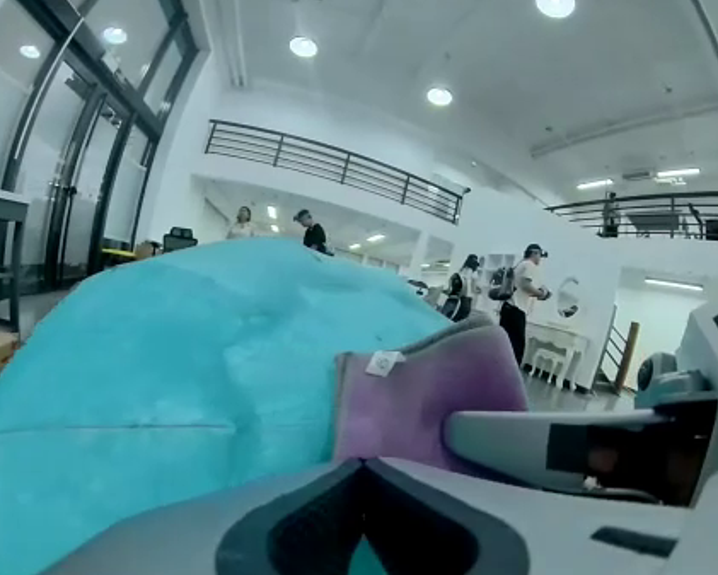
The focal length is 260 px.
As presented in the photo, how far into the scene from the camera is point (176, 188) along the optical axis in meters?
4.162

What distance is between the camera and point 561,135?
548.4 centimetres

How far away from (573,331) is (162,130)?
6902 mm

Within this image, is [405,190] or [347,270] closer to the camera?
[347,270]

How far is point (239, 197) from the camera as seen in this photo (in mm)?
5755

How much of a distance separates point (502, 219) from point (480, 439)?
5.659 m

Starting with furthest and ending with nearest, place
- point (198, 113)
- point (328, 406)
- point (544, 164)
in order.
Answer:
point (544, 164), point (198, 113), point (328, 406)

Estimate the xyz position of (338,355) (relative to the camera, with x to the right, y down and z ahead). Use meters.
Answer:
(-0.015, 0.049, 0.179)

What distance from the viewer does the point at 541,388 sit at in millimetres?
2547

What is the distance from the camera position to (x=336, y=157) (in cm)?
551.5

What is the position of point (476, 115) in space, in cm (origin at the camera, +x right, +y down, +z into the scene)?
(295.8, -451.2, 585.9)

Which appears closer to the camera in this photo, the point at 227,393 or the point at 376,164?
the point at 227,393

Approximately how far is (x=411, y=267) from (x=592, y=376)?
4396 millimetres

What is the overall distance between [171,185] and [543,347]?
21.703ft

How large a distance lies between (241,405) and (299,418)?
0.035 metres

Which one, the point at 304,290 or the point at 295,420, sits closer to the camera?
the point at 295,420

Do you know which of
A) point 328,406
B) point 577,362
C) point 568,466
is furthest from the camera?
point 577,362

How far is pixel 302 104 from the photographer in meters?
5.310

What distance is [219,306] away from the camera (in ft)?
0.597

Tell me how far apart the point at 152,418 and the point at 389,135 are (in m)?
6.932

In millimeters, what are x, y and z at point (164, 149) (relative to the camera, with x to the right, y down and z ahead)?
(-3186, -2430, 3554)

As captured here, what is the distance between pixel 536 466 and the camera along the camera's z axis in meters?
0.082

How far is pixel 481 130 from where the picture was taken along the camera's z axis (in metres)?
6.253
